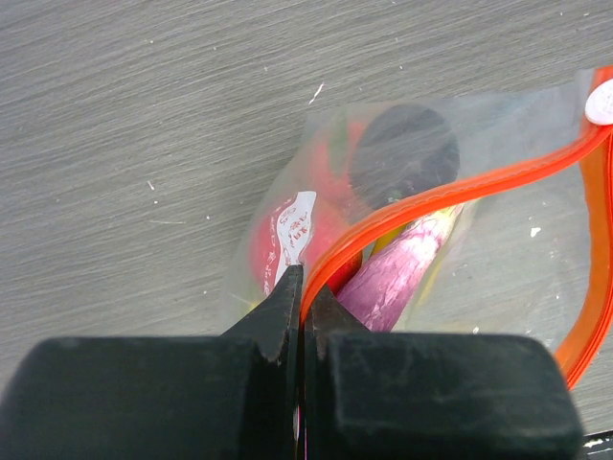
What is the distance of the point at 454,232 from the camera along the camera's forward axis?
1.143ft

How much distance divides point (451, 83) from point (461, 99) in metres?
0.017

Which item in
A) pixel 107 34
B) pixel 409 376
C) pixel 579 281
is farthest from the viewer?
pixel 107 34

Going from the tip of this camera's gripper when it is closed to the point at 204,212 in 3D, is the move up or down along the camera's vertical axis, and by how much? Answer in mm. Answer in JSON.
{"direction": "up", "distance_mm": 36}

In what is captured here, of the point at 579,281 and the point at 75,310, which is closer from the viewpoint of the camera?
the point at 579,281

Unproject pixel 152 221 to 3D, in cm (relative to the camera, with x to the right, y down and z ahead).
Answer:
(-15.3, -1.0, 37.1)

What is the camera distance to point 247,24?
0.365m

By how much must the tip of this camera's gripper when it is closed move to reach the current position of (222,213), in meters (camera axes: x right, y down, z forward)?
(-0.079, -0.035, 0.216)

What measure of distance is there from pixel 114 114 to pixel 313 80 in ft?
0.665

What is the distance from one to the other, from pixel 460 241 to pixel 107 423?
0.355m

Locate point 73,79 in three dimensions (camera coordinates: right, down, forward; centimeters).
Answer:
(-23.8, -15.6, 37.9)

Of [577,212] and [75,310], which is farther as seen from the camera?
[75,310]

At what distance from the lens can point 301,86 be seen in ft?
1.182

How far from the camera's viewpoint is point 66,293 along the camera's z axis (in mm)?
378

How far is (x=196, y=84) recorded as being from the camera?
1.209ft

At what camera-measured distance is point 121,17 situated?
37.5 centimetres

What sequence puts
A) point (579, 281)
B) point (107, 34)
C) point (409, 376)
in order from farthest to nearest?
point (107, 34), point (579, 281), point (409, 376)

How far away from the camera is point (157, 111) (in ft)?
1.219

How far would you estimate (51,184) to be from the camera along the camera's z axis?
0.380 meters

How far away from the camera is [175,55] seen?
1.215ft

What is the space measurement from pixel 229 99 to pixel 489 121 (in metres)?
0.247

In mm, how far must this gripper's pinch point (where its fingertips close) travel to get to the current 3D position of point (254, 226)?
220

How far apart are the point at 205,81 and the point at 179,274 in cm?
19.1

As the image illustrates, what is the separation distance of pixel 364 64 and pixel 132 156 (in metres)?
0.244

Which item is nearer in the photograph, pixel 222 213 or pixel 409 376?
pixel 409 376

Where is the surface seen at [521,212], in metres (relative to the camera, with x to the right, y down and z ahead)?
(0.198, -0.018, 0.344)

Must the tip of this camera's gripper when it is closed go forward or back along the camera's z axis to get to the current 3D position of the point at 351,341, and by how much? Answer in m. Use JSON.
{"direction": "back", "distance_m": 0.115}
